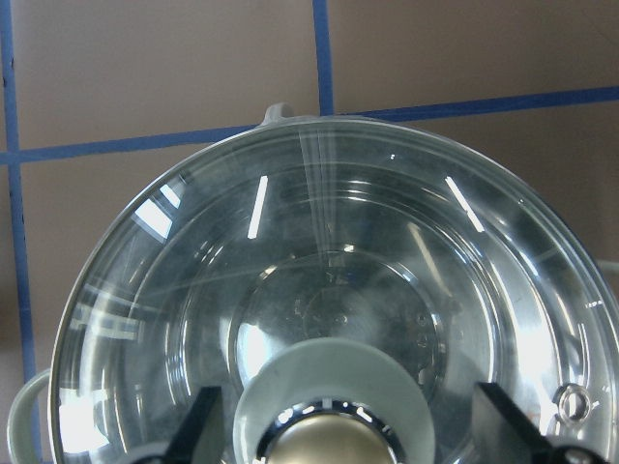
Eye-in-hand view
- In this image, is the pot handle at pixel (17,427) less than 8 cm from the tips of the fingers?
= nope
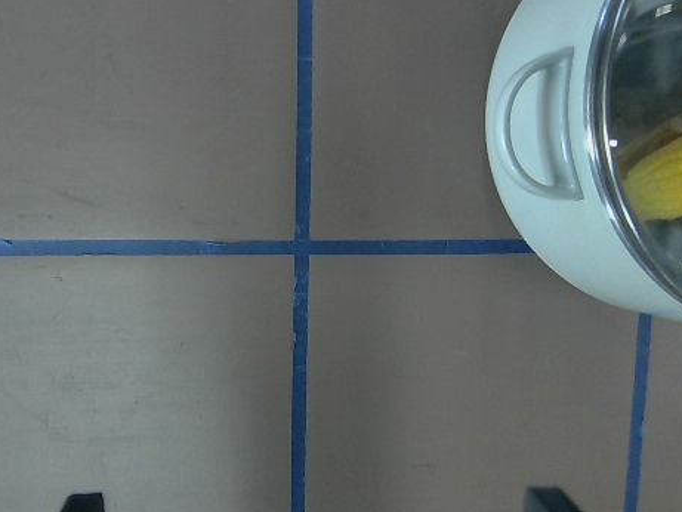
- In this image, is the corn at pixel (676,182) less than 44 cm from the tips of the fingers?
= yep
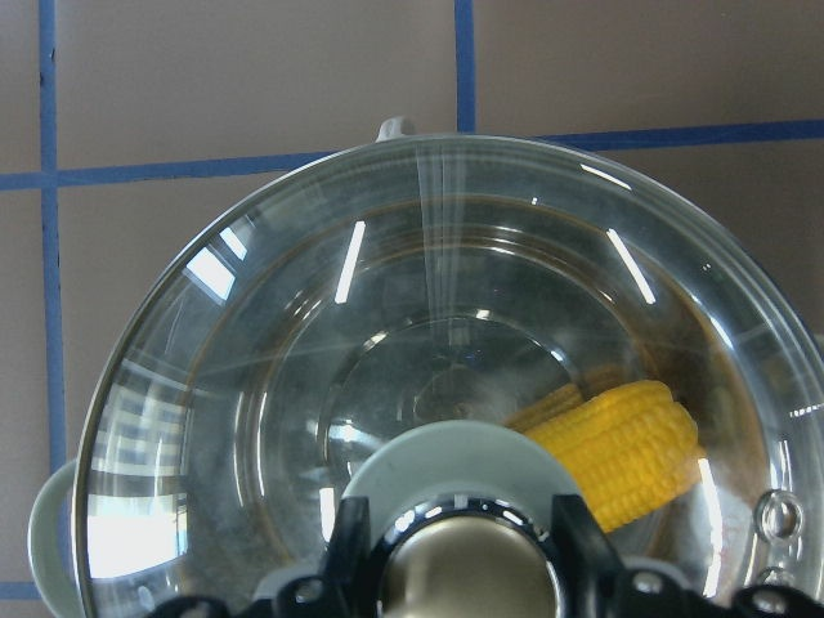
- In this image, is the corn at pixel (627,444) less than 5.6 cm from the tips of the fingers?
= nope
